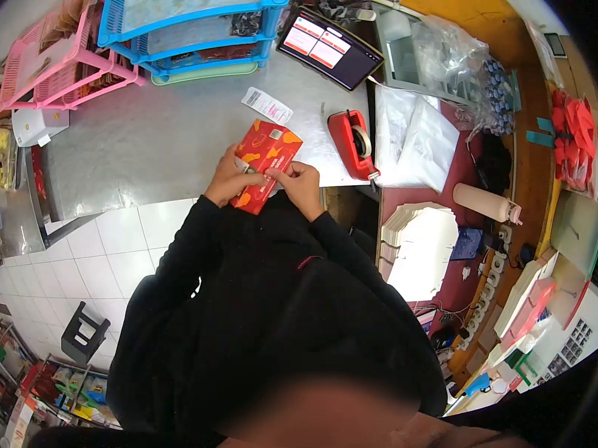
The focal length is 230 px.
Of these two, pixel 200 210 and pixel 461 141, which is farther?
pixel 461 141

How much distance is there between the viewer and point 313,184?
1.447 ft

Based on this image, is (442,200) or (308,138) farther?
(442,200)

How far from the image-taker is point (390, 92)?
0.575 meters

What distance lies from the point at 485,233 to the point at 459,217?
309mm

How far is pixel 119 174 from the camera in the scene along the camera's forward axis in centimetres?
53.0

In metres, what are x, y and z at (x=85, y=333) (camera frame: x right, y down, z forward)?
(-2.199, 1.154, 1.404)

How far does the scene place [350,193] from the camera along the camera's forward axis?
1329mm

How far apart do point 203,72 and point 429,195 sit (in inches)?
32.38

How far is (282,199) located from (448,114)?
726 millimetres

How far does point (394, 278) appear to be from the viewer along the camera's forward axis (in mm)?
709

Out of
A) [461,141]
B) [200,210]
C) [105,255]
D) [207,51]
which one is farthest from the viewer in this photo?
[105,255]

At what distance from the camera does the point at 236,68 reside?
50.7 cm

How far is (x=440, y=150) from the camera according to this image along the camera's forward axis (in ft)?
2.198

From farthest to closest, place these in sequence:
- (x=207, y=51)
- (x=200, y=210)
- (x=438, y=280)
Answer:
(x=438, y=280), (x=207, y=51), (x=200, y=210)

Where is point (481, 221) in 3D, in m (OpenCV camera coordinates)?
(0.900, -0.020, 0.861)

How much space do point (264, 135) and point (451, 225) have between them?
713 mm

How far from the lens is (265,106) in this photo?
1.837ft

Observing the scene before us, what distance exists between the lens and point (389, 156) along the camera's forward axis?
0.643 m

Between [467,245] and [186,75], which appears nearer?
[186,75]

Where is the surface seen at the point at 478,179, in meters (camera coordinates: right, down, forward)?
(0.788, -0.193, 0.759)

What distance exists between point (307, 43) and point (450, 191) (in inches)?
28.21

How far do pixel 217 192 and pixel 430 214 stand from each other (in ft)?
2.093
